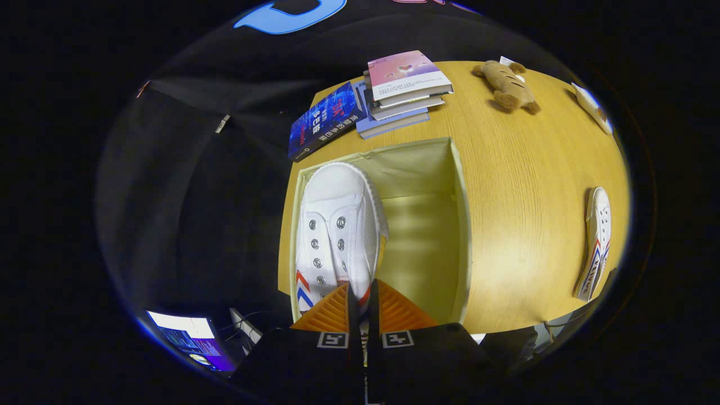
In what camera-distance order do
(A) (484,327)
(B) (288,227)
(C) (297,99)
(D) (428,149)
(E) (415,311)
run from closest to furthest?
(E) (415,311) → (D) (428,149) → (A) (484,327) → (B) (288,227) → (C) (297,99)

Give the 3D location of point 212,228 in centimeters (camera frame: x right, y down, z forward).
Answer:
(-68.5, 9.4, 61.5)

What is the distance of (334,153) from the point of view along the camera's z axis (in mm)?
453

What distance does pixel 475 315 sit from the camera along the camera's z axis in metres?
0.226

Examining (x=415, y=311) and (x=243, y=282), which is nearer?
(x=415, y=311)

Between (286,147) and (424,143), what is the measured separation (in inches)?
36.08

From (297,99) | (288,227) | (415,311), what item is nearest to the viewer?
(415,311)

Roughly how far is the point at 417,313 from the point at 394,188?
22.8cm

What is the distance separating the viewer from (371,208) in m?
0.139

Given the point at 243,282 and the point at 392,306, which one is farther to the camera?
the point at 243,282

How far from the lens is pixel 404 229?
0.318m

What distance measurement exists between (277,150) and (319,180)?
862mm

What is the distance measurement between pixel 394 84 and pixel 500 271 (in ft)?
1.464

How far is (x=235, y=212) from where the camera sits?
70.7cm

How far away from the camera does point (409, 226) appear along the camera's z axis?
31.5 cm

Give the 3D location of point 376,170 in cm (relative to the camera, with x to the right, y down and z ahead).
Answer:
(1.4, -5.6, 22.2)

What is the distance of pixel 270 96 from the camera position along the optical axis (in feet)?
2.016

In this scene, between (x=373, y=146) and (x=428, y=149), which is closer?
(x=428, y=149)

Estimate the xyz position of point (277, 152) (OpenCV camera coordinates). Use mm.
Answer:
(-464, -343, 847)

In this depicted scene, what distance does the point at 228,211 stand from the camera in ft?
2.229

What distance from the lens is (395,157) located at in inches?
7.49

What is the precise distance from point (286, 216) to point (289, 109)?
25.88 inches

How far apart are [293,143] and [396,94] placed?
34.6 cm
